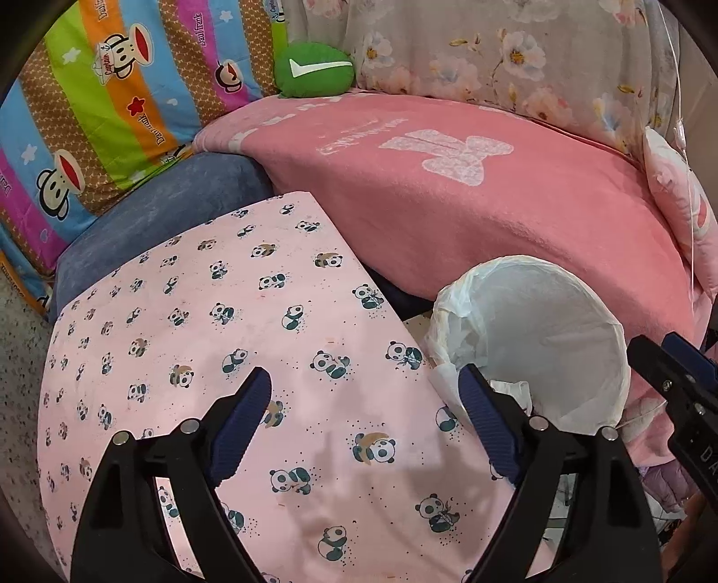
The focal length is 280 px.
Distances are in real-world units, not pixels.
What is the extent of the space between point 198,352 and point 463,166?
0.477 metres

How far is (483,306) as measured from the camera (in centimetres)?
34.9

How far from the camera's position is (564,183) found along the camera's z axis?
0.391 metres

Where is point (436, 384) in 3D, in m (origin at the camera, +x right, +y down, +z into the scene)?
(0.061, 0.079, 0.226)

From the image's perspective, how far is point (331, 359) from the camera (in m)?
0.254

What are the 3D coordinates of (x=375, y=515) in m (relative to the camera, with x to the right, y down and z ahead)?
(0.008, 0.170, 0.162)

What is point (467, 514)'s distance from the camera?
15.3 cm

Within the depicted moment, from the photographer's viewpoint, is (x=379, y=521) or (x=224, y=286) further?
(x=224, y=286)

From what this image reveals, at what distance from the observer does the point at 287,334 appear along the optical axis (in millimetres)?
276

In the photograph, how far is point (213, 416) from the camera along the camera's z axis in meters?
0.076

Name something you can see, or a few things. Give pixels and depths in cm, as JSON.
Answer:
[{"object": "blue cushion", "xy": [171, 211], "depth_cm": 54.5}, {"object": "bin", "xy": [588, 314], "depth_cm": 27.2}]

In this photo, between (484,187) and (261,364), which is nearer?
(261,364)

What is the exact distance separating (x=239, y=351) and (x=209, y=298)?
0.331 feet

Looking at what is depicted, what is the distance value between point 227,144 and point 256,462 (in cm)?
84.3

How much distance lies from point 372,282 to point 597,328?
300mm

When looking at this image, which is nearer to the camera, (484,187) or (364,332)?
(364,332)

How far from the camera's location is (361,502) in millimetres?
170

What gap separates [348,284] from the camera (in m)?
0.314
